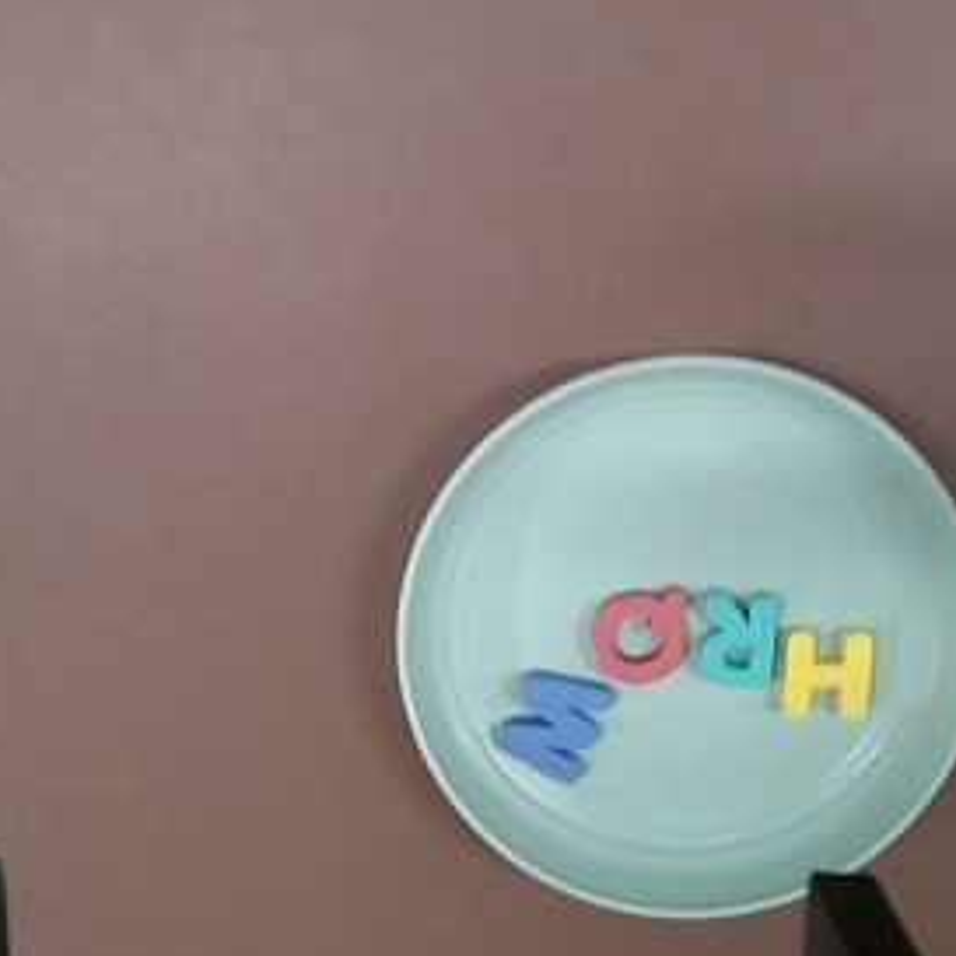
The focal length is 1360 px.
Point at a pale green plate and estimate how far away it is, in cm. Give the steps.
Pixel: (698, 474)
Edge pixels: (693, 358), (693, 915)
Size in pixels = 915 - 358 = 557 px
Physical size ≈ 19.8 cm
Depth = focal length · physical size / size in pixels = 1360 · 19.8 / 557 = 48.3 cm
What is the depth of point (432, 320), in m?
0.47
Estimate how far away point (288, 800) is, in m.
0.50
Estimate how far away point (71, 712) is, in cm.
50.1
